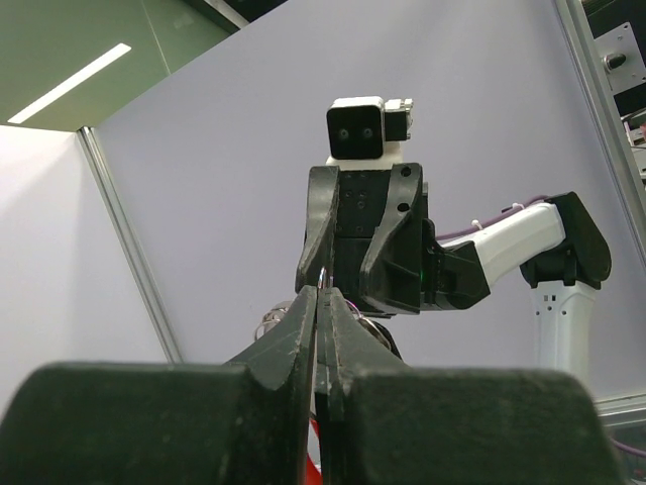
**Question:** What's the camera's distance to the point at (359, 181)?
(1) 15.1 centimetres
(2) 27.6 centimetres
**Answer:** 2

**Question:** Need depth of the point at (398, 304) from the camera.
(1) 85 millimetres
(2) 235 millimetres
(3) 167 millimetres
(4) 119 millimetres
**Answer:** 2

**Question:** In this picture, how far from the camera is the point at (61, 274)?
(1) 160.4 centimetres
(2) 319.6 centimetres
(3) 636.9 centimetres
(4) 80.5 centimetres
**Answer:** 4

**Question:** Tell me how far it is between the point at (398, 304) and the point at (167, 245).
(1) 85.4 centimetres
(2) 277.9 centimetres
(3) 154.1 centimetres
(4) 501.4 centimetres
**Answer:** 1

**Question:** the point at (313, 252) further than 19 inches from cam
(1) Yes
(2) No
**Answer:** 2

